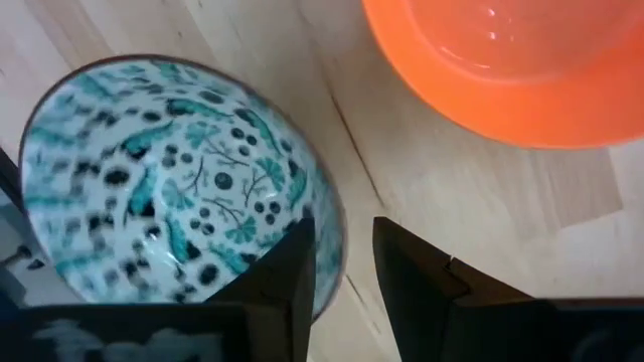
What distance is the surface at [231, 321] from the camera at? Reply in plain English. Answer: 3.5 cm from the camera.
Guess how far the orange bowl at pixel [513, 60] is from the lens. Reply in plain English. Answer: The camera is 11.9 cm from the orange bowl at pixel [513, 60].
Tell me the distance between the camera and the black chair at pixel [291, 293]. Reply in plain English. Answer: I can't answer that: there isn't a black chair in the photo.
Report the depth value at the surface at [455, 198]. Reply in plain English. Answer: 14.3 cm, roughly.
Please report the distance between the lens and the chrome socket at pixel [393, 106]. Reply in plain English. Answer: I don't see a chrome socket.
